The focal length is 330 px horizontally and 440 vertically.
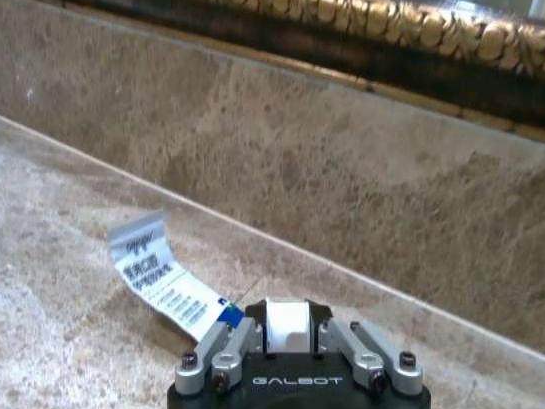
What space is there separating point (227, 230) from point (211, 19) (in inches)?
5.97

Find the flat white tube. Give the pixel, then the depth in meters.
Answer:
(160, 275), 0.232 meters

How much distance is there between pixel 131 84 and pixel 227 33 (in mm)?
124

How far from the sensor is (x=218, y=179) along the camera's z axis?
33.9 centimetres

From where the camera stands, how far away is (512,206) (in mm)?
251

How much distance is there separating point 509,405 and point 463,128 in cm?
15.0

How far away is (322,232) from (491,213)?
137 millimetres

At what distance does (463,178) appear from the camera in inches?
10.19

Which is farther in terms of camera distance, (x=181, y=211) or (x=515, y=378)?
(x=181, y=211)

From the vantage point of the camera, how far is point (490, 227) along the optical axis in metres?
0.259

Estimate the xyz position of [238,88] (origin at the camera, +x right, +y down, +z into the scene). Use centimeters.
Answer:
(-3.3, -8.3, 31.1)

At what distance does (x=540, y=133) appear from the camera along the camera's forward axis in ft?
0.777

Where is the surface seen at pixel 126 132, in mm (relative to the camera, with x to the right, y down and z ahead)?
(-167, -62, 371)

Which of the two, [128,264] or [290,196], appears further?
[290,196]

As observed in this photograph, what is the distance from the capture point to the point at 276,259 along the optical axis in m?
0.303

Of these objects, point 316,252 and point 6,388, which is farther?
point 316,252

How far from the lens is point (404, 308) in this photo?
280 mm

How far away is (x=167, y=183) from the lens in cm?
36.4
